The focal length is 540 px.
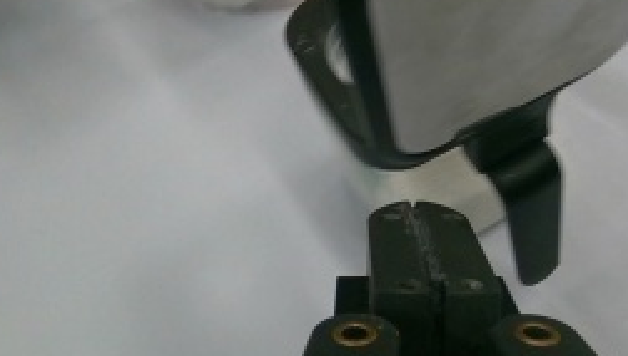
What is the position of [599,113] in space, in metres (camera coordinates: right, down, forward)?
(0.122, -0.028, 0.223)

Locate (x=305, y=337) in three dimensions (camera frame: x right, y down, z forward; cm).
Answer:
(-0.3, 6.2, 20.8)

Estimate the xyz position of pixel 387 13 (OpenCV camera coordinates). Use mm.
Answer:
(12, -26, 86)

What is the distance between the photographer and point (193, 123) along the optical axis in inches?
11.71

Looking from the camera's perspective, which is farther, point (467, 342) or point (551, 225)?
point (551, 225)

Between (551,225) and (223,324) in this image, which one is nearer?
(551,225)

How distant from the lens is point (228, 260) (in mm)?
241

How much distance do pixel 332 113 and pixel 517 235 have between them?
0.064 meters

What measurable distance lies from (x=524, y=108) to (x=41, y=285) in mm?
239

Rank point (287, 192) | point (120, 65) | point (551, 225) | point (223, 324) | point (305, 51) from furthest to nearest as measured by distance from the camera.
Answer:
point (120, 65) → point (287, 192) → point (223, 324) → point (305, 51) → point (551, 225)

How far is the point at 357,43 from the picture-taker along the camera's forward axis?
0.302 feet

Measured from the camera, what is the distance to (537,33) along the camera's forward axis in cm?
10.5

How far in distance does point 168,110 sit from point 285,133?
0.076 metres

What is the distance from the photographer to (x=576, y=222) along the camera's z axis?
200 mm

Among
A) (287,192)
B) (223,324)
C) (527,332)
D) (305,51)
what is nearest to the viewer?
(527,332)

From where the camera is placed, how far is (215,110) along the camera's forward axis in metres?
0.298

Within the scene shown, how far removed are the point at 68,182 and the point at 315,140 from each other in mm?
138

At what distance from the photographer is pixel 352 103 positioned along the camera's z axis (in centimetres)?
15.7

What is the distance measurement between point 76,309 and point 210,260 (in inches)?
2.63

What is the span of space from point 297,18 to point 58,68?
236 mm

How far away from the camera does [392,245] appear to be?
0.094 meters

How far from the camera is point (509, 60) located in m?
0.109

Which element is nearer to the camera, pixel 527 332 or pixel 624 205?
pixel 527 332
